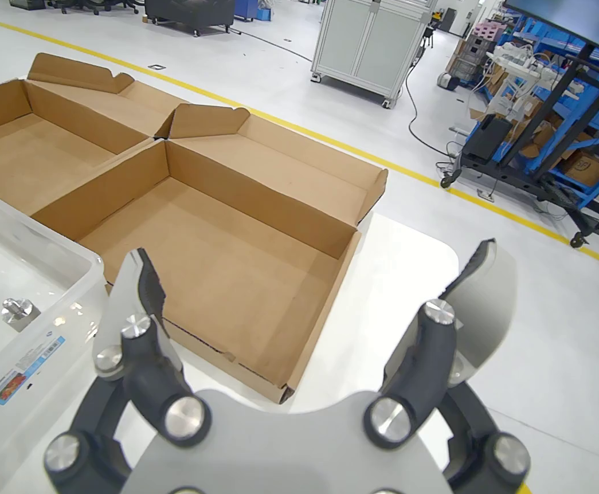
Prompt: Can you tell how far the spot at (408, 314) is from the camera (feet)? Just the number.
Response: 1.3

Prompt: Can you tell how far the spot at (572, 216) is from the camera (feet)? Just the number.
Response: 5.8

Prompt: Can you tell how far the spot at (355, 90) is from the camera (feet)? Just the number.
Response: 9.6

Prompt: Can you tell how far the spot at (279, 360) is from the camera (feet)? Just the number.
Response: 1.0

Prompt: Can you tell how far the spot at (437, 78) is from the camera (feet)? Just the number.
Response: 12.7

Prompt: Can you tell how far the spot at (188, 12) is from the camera (feet)? Just the number.
Response: 9.6

